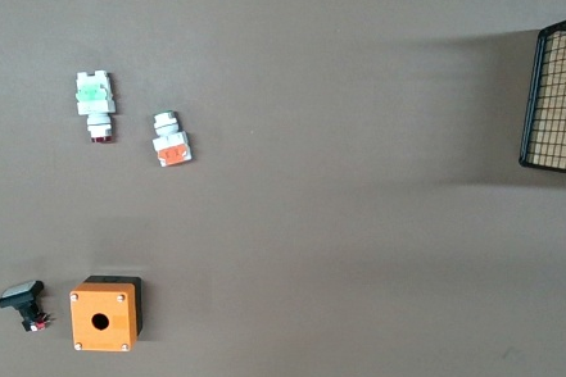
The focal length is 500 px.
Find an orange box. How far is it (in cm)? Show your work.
Position in the image: (105, 304)
Edge pixels: (71, 313), (140, 313)
Size in the image = 140 - 71 = 69 px
Real size ~ 8.3 cm
Depth = focal length * real size / size in the image = 500 * 8.3 / 69 = 60.1 cm
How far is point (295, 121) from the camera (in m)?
0.605
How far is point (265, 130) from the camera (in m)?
0.609
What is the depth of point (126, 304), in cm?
59.9
